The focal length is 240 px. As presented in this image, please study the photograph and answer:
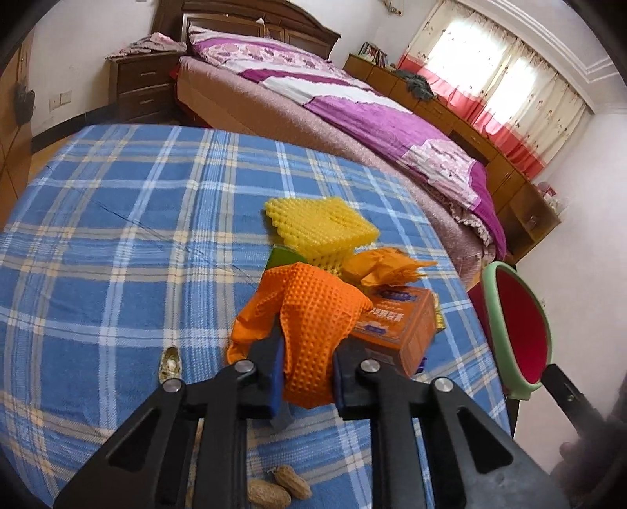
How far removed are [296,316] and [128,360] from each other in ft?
0.369

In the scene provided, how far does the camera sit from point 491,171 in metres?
2.098

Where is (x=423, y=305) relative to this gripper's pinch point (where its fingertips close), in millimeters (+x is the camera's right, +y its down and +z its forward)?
(70, -6, 5)

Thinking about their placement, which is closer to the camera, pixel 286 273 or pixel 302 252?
pixel 286 273

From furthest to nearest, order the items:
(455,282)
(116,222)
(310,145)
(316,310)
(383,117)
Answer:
1. (383,117)
2. (310,145)
3. (455,282)
4. (116,222)
5. (316,310)

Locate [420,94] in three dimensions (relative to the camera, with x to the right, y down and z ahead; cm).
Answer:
(132.3, -198.5, 219.1)

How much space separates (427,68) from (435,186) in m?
3.010

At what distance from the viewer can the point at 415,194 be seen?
68.1cm

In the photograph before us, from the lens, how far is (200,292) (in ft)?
0.509

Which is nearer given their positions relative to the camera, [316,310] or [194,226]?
[316,310]

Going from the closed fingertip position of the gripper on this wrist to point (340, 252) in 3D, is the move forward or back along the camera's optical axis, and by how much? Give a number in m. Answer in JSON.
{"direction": "forward", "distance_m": 0.071}

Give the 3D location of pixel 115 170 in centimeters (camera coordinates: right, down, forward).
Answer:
(-21.1, -9.5, 18.2)

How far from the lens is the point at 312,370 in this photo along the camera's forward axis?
89 millimetres

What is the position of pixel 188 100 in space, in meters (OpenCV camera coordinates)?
(-0.705, -0.914, 1.032)

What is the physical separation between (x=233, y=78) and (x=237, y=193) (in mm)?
1042

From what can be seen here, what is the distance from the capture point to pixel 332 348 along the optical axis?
94mm

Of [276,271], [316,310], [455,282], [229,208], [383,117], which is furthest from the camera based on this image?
[383,117]

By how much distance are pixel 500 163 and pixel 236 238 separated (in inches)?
120.97

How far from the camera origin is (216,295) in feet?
0.522

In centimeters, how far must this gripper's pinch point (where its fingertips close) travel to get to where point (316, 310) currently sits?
3.1

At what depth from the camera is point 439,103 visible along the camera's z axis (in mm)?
2145

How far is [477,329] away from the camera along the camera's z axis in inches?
9.85

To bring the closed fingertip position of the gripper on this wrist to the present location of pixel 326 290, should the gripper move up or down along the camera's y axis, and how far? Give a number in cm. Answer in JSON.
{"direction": "up", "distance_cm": 2.0}

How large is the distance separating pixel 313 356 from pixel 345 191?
0.256 meters

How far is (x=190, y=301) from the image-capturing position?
0.148 meters

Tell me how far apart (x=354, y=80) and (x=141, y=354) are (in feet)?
8.164

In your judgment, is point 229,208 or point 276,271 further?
point 229,208
